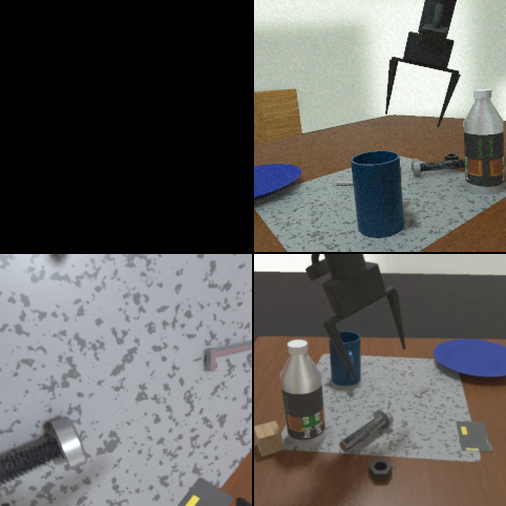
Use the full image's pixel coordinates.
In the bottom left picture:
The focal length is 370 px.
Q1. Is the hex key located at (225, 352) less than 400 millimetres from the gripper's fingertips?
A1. Yes

